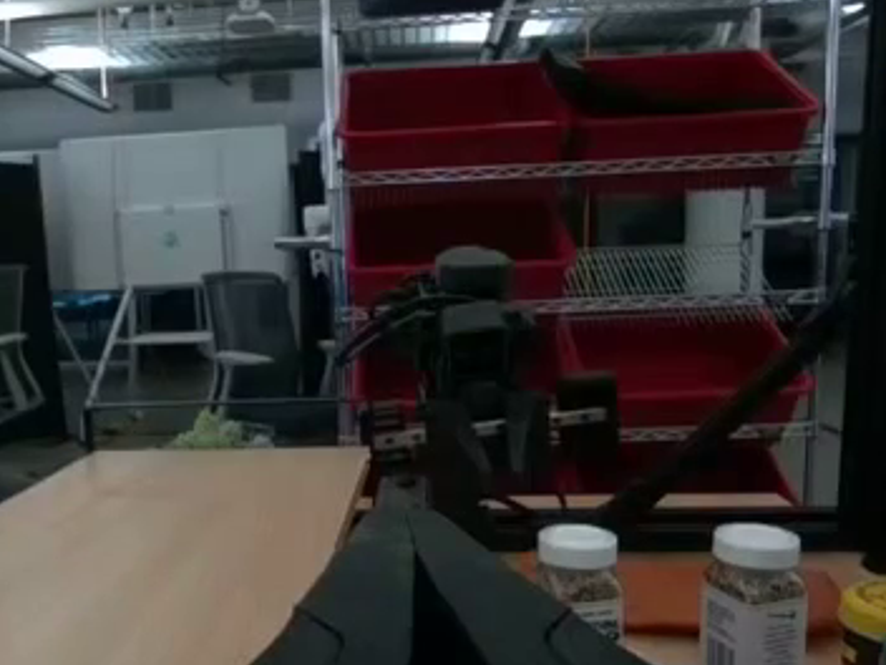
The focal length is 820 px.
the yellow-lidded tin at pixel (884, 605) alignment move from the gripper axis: Right by 234 millimeters, down by 153 millimeters
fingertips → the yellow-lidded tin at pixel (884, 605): 353 millimeters
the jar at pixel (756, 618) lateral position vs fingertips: Right by 145 millimeters
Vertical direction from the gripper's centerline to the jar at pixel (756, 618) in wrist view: Down
